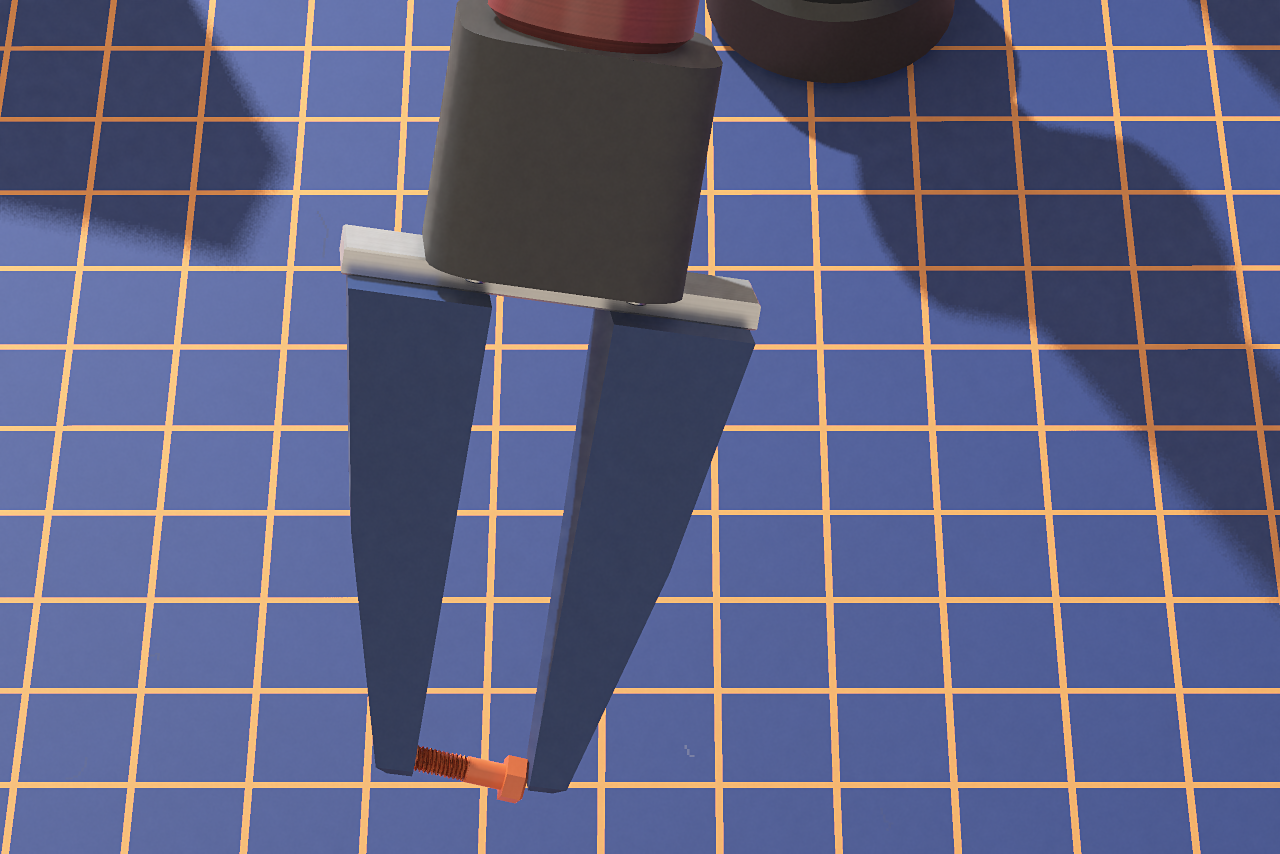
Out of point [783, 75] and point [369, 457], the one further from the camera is point [783, 75].
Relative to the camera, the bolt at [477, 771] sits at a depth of 877 mm.
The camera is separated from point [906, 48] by 1277 mm.
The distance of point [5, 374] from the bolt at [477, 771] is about 373 mm.
